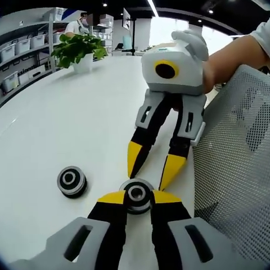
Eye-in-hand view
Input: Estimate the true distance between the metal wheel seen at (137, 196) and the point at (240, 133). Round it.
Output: 18 cm
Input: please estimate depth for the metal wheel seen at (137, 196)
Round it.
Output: 12 cm
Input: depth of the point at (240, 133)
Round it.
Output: 13 cm
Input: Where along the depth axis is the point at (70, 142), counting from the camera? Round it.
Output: 20 cm
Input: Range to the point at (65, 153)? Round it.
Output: 18 cm
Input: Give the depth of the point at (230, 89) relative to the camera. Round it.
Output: 16 cm
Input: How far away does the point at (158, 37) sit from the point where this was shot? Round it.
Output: 372 cm
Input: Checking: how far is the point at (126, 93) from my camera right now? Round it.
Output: 36 cm
